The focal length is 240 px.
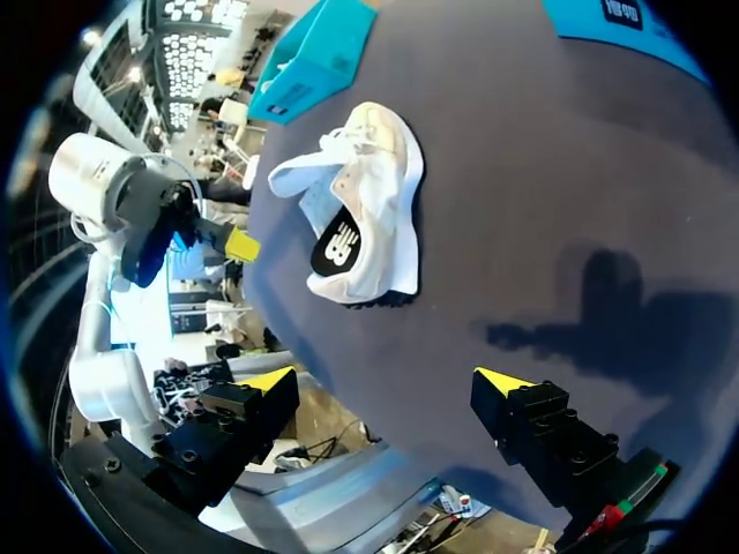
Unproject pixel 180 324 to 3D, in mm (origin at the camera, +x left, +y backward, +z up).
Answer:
(4341, -3724, -873)

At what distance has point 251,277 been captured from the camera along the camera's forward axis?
80.0cm

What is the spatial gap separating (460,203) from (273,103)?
0.575 metres

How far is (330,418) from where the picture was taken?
6.318 feet

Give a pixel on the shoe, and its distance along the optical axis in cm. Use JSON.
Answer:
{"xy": [371, 215], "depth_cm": 23.6}

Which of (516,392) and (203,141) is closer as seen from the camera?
(516,392)

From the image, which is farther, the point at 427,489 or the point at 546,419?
the point at 427,489

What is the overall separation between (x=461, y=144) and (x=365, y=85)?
276mm

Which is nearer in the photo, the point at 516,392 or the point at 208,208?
the point at 516,392

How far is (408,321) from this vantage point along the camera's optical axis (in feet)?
1.026

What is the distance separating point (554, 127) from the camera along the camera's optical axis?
167 mm

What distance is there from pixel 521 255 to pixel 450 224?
8.9 cm

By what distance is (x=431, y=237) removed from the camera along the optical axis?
0.284 metres

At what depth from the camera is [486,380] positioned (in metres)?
0.093

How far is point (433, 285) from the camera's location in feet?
0.934

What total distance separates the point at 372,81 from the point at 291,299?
509mm

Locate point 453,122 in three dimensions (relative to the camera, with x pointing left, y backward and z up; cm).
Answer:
(-8.4, -24.9, 20.2)

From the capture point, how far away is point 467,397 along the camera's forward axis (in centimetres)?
25.4
